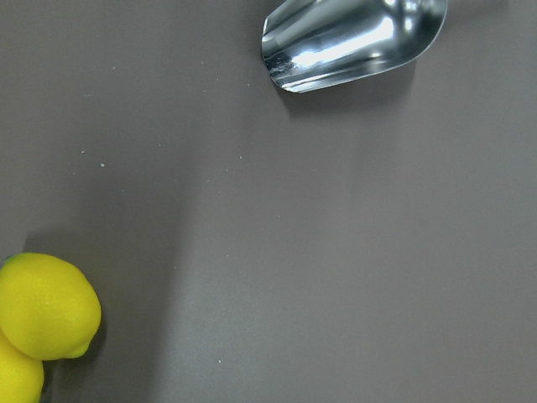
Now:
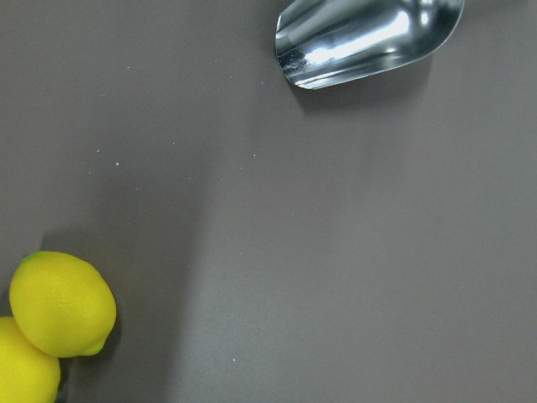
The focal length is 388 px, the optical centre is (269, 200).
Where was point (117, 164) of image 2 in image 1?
[102, 165]
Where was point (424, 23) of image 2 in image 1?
[408, 28]
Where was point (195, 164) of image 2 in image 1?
[181, 165]
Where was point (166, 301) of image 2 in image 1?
[152, 303]
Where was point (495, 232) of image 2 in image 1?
[476, 234]
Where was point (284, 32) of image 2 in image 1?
[271, 35]
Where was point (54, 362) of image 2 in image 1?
[37, 365]
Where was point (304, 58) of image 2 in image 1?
[291, 61]
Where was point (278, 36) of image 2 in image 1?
[264, 39]
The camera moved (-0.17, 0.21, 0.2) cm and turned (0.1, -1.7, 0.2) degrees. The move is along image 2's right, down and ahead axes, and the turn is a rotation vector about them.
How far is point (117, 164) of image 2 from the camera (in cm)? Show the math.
Same point in image 1: (102, 165)
Lens distortion: small
Corrected for the turn = (102, 165) rotated by (-0.1, 1.7, -0.2) degrees = (115, 167)
Disparity in y = 167 - 164 = 3 px, too small to triangulate
Depth: about 33.3 cm
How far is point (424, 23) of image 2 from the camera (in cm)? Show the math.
Same point in image 1: (408, 28)
Lens distortion: small
Corrected for the turn = (408, 28) rotated by (-0.1, 1.7, -0.2) degrees = (420, 26)
Disparity in x = 420 - 424 = -4 px, too small to triangulate
Depth: about 30.7 cm
